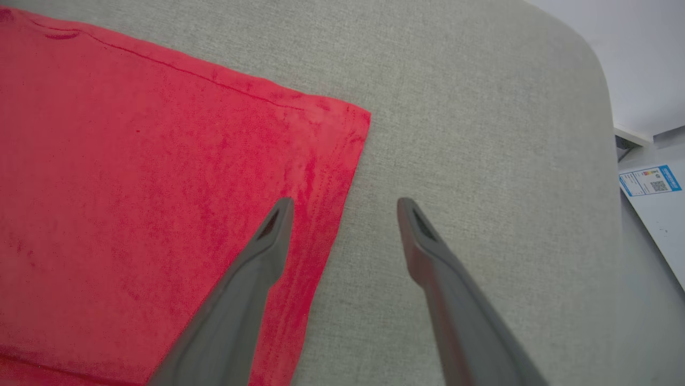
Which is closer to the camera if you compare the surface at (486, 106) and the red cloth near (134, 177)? red cloth near (134, 177)
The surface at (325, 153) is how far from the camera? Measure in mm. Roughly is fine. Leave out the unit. 179
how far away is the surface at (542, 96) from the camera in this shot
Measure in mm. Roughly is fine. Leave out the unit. 241
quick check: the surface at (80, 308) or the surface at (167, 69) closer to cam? surface at (80, 308)
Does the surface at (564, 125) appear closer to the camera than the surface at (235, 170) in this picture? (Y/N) N.
